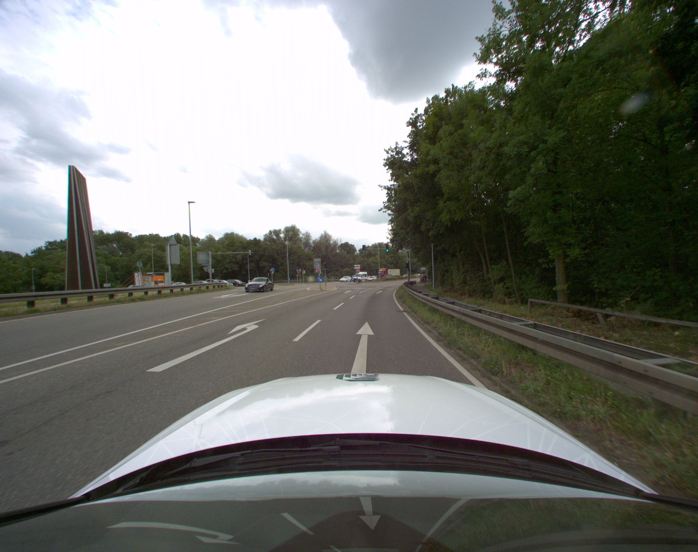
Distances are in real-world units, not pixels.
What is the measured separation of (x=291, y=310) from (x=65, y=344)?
7.02 m

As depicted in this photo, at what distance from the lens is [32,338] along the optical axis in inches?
243

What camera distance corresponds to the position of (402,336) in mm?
6567

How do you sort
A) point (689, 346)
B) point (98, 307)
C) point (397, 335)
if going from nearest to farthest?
1. point (689, 346)
2. point (397, 335)
3. point (98, 307)

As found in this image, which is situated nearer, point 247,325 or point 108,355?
point 108,355

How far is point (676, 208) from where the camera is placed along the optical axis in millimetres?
7235

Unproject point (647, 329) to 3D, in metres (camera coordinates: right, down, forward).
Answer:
(5.76, 1.07, 5.13)

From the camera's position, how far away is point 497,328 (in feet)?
15.9

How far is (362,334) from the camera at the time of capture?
689cm

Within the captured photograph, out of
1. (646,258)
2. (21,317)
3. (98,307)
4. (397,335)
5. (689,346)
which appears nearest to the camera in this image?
(689,346)

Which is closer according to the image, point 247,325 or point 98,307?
point 247,325

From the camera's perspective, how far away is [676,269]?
7.47 m

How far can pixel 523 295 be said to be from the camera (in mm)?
11807

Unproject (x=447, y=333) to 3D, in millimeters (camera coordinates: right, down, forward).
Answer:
(2239, 1393, 6219)

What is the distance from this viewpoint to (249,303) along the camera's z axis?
14.8 m

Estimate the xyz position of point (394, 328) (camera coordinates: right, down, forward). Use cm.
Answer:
(121, 157, 770)

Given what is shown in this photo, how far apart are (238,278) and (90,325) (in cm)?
7467

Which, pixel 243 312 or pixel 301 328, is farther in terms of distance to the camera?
pixel 243 312

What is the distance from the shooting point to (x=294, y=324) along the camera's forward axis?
820 cm

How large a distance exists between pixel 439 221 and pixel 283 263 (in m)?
66.0

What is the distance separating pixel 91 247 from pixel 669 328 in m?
40.3

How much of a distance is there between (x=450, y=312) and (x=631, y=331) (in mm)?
3588

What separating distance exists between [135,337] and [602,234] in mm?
19623
